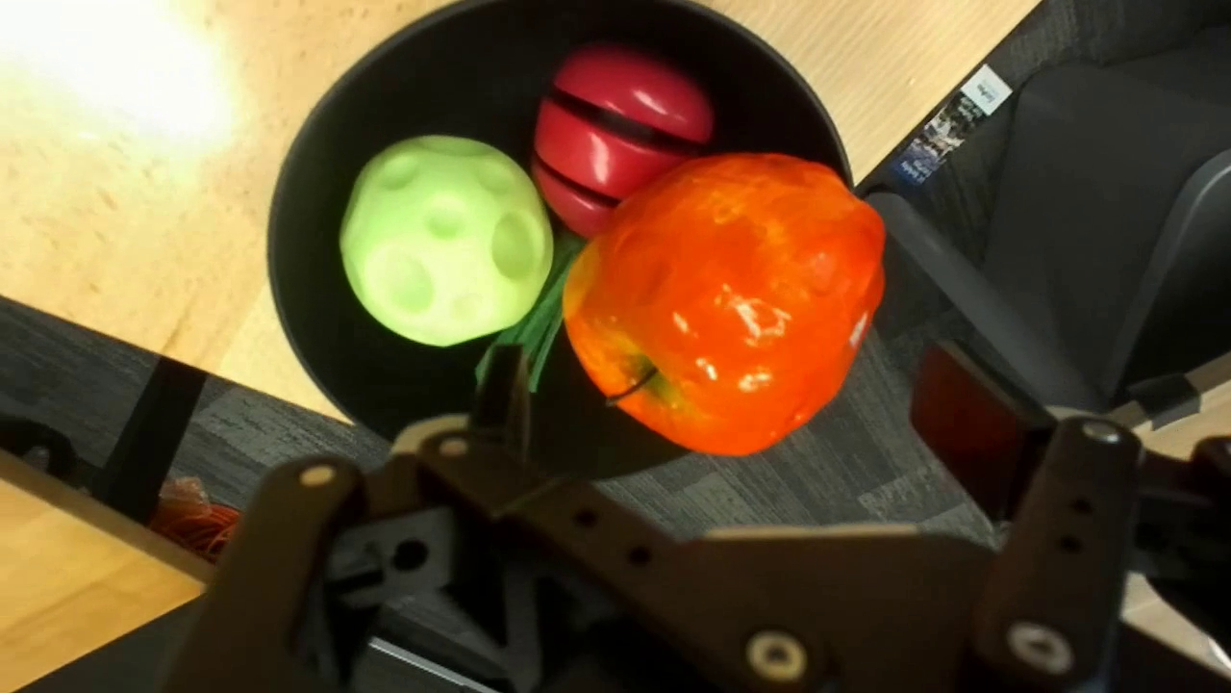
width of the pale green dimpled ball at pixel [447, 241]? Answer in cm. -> 7.0
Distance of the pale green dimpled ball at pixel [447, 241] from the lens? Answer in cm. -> 22.8
